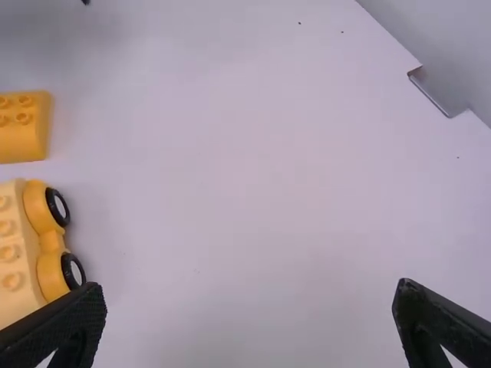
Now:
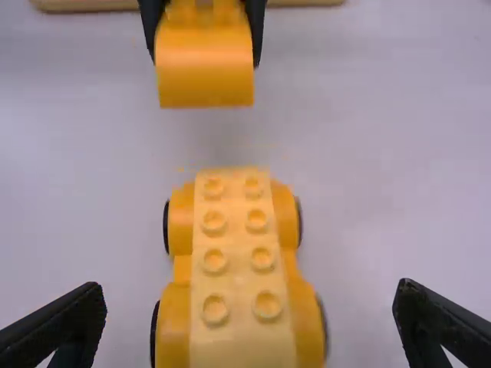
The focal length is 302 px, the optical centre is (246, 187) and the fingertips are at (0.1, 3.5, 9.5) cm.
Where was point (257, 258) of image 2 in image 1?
[3, 254]
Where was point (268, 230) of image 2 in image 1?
[13, 231]
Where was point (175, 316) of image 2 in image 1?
out of view
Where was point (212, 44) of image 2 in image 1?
out of view
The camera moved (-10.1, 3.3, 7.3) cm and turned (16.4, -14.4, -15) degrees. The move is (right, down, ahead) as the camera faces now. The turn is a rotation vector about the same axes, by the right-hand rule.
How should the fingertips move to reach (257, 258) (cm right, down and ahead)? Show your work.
Match in image 1: (3, 254)
Lens distortion: small
With the camera's turn undone = (3, 254) rotated by (-16.4, 14.4, 15) degrees = (78, 280)
Disparity in x = 78 - 257 = -179 px
Pixels from centre = 78 - 246 = -168 px
Depth = (focal length * move right - pixels from centre * move ahead) / disparity = (302 * (-10.1) - (-168) * 7.3) / (-179) = (-3050.2 - (-1226.4)) / (-179) = -1823.8 / (-179) = 10.2 cm
Right of the camera = (x - centre x) * depth / focal length = (257 - 246) * 10.2 / 302 = 0.4 cm
Down from the camera = (y - centre y) * depth / focal length = (258 - 187) * 10.2 / 302 = 2.4 cm
From the fingertips = (right, down, depth) - fingertips = (0.4, 2.4, 10.2) - (0.1, 3.5, 9.5) = (0.3, -1.1, 0.7) cm
If I closed now, would that point be between the fingertips? maybe
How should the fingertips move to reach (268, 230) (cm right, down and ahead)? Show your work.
Match in image 1: (13, 231)
Lens distortion: small
With the camera's turn undone = (13, 231) rotated by (-16.4, 14.4, 15) degrees = (94, 262)
Disparity in x = 94 - 268 = -174 px
Pixels from centre = 94 - 246 = -152 px
Depth = (focal length * move right - pixels from centre * move ahead) / disparity = (302 * (-10.1) - (-152) * 7.3) / (-174) = (-3050.2 - (-1109.6)) / (-174) = -1940.6 / (-174) = 11.2 cm
Right of the camera = (x - centre x) * depth / focal length = (268 - 246) * 11.2 / 302 = 0.8 cm
Down from the camera = (y - centre y) * depth / focal length = (230 - 187) * 11.2 / 302 = 1.6 cm
From the fingertips = (right, down, depth) - fingertips = (0.8, 1.6, 11.2) - (0.1, 3.5, 9.5) = (0.7, -1.9, 1.7) cm
If I closed now, would that point be between the fingertips? no
